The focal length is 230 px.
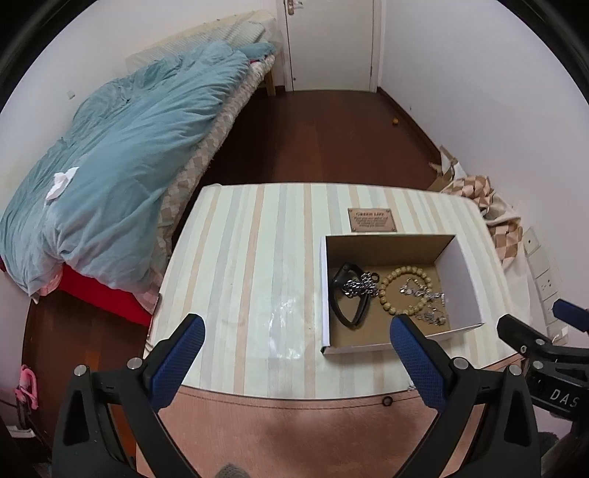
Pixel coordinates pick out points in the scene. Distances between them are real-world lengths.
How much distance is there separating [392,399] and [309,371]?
0.108m

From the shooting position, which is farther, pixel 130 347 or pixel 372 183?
pixel 372 183

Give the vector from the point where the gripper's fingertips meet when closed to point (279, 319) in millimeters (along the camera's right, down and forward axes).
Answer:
(-20, 52, 138)

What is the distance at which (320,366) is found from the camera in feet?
0.769

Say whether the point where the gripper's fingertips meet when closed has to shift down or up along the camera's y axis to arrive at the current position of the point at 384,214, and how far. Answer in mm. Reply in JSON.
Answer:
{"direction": "up", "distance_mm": 92}

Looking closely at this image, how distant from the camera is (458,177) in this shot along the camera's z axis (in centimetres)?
73.4

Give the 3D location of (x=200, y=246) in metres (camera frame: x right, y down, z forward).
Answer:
(-0.151, -0.005, 0.337)

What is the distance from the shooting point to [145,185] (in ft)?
1.039

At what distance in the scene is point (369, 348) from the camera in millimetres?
196

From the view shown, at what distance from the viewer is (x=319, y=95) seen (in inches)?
69.20

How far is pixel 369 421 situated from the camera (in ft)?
0.628

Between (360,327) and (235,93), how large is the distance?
3.188 feet

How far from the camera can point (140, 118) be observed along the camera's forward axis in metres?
0.407

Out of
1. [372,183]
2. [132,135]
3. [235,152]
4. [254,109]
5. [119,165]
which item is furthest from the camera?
[254,109]

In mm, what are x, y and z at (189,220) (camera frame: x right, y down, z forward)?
(-191, -52, 371)

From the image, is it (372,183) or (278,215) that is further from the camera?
(372,183)

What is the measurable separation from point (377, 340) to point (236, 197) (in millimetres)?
324

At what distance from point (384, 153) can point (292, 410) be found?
134.1 cm

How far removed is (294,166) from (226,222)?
878mm

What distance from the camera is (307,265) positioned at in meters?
0.308

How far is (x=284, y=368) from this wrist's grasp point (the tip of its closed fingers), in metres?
0.148

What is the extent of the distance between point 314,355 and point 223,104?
77.8 centimetres

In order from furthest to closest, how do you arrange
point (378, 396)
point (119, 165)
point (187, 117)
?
point (187, 117), point (119, 165), point (378, 396)

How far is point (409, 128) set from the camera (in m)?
1.370

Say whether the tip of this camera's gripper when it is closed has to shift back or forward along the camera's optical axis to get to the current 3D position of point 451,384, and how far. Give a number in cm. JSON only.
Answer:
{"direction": "back", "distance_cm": 7.6}

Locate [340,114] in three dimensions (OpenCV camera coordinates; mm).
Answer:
(344, -1046, 1495)

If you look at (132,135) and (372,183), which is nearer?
(132,135)
